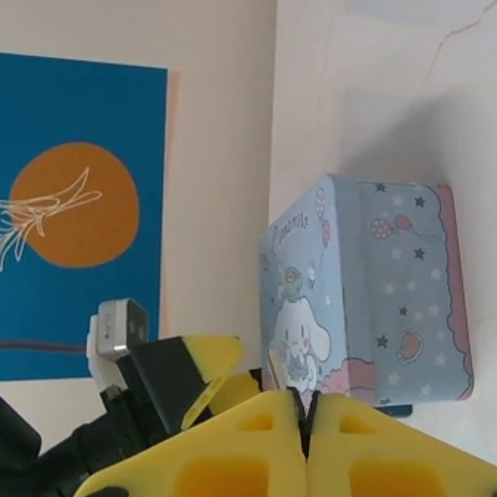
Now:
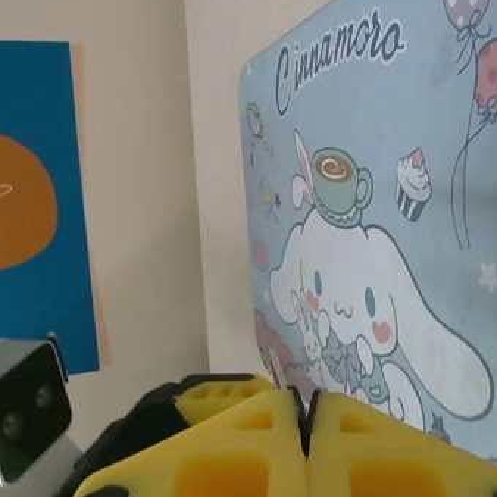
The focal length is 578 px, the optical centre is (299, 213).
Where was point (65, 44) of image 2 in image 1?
[164, 71]
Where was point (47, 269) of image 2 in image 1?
[123, 273]
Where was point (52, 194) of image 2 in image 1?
[135, 204]
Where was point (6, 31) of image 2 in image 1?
[115, 55]
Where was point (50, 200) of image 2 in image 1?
[133, 209]
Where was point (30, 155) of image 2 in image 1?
[121, 166]
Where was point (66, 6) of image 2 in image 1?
[169, 38]
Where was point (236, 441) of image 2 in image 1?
on the gripper
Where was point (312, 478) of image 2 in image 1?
on the gripper
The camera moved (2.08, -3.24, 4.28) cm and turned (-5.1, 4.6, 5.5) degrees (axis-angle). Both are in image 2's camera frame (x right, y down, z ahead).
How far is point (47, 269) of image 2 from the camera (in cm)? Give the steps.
Match in image 1: (123, 273)
Lens distortion: small
Without the rotation = (123, 273) rotated by (5.1, -4.6, -5.5) degrees = (77, 242)
Shift in x = 77 - 47 = 30 px
Pixels from centre = 77 - 299 = -222 px
Depth = (focal length * move right - pixels from centre * move ahead) / shift = (578 * 2.08 - (-222) * 4.28) / 30 = (1202.24 - (-950.16)) / 30 = 2152.4 / 30 = 71.7 cm
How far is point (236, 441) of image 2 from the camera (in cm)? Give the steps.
Match in image 1: it moves with the camera, so can't triangulate
Estimated depth ≈ 7.4 cm
